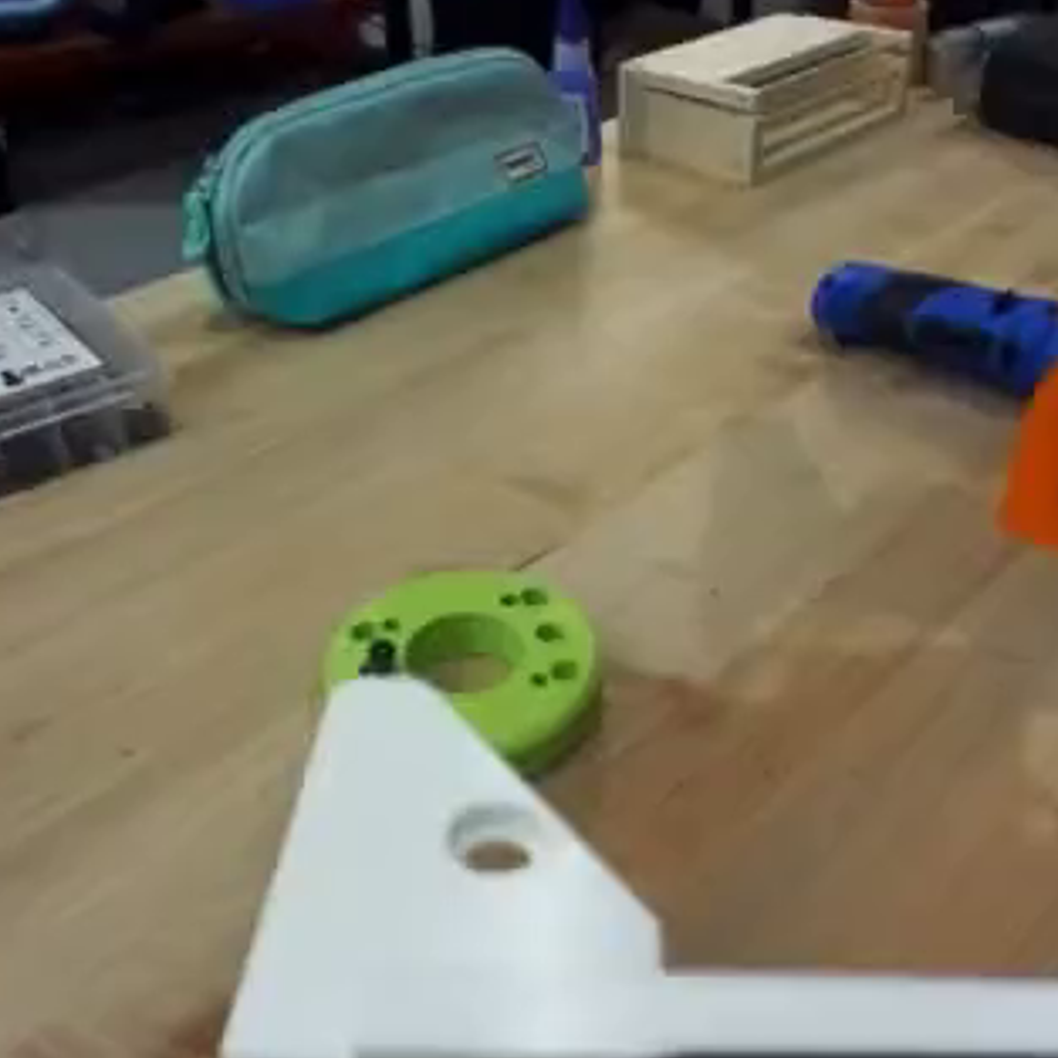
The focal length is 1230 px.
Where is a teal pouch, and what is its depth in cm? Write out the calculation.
Location: (387, 174)
Opposite edges: (344, 86), (427, 282)
Apparent span = sqrt((427 - 344)^2 + (282 - 86)^2) = 213 px
Physical span ≈ 10.2 cm
Distance from the camera = focal length * physical span / apparent span = 1230 * 10.2 / 213 = 58.9 cm
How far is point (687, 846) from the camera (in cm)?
36.4
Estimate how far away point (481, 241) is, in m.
0.673
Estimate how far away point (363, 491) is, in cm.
50.6
